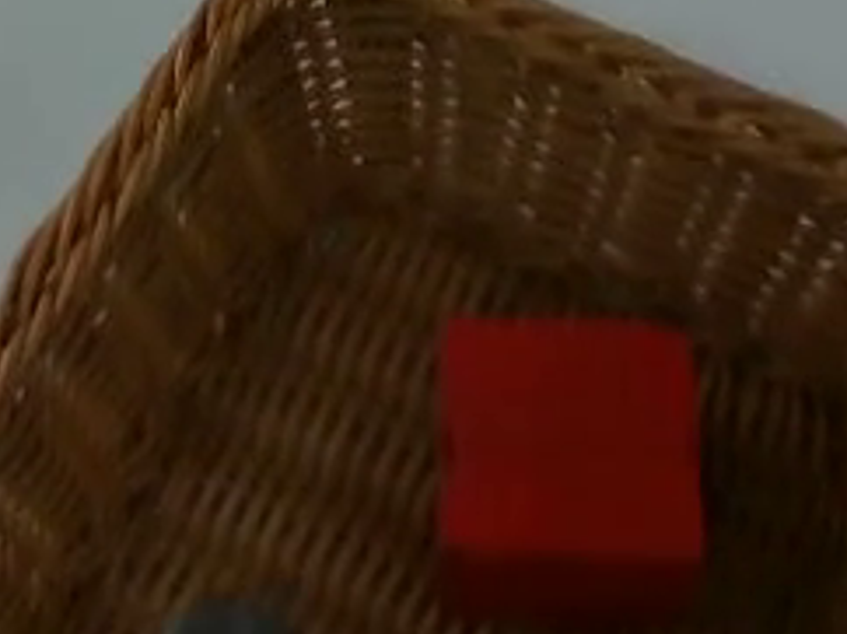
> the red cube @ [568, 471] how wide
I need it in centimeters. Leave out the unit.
4.9
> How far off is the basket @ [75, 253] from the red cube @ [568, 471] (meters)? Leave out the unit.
0.108
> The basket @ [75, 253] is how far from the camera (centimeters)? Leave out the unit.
43.9
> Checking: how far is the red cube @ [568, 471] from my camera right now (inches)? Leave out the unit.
16.1
